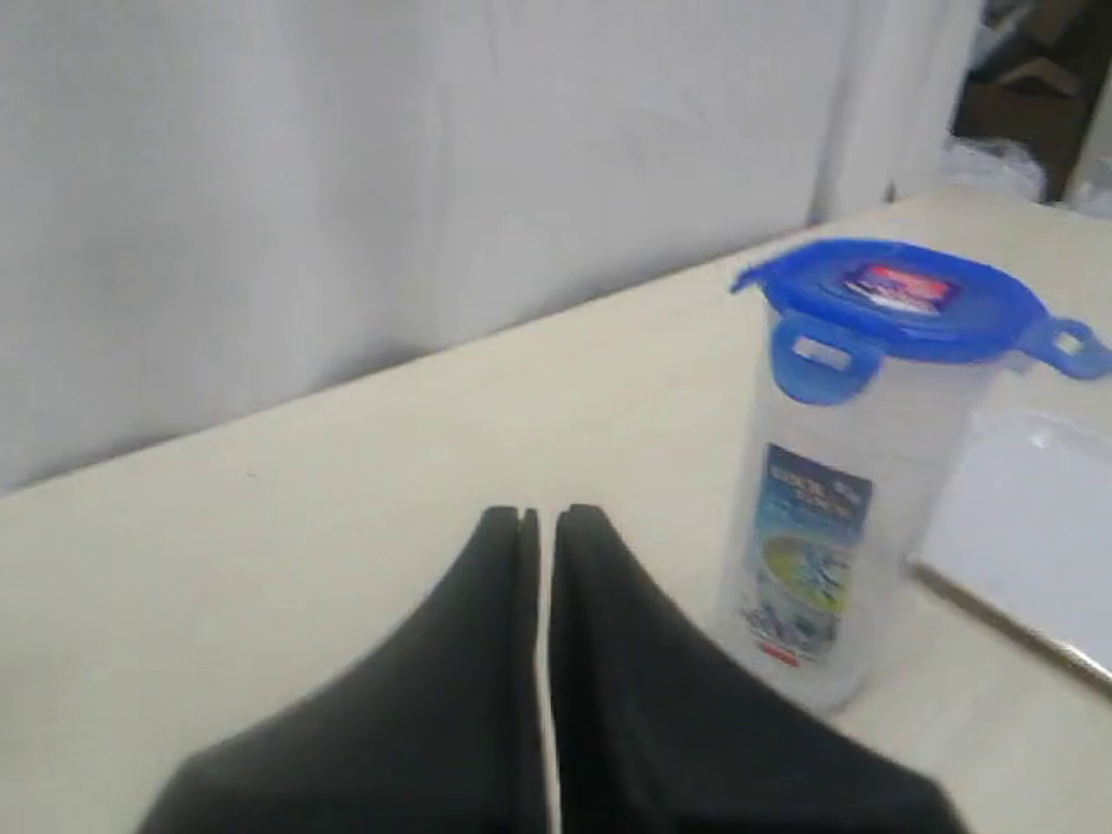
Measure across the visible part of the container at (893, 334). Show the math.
Real size ≈ 15.1 cm
Edge pixels: (723, 576), (974, 262)
Size in the image = √((974 − 723)² + (576 − 262)²) = 402 px
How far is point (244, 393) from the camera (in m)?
0.53
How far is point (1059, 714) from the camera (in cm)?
34.9
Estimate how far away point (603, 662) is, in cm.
8.0
